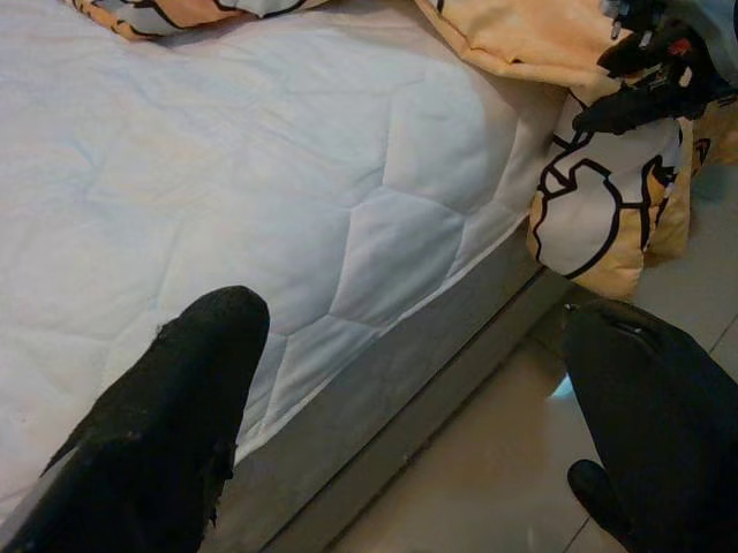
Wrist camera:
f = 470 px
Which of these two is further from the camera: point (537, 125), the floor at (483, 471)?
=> floor at (483, 471)
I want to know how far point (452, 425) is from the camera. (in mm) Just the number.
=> 850
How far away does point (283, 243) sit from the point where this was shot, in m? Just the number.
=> 0.338
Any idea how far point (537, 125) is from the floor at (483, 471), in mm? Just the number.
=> 607
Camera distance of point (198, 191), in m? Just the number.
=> 0.357
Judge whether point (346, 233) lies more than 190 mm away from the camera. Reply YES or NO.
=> YES
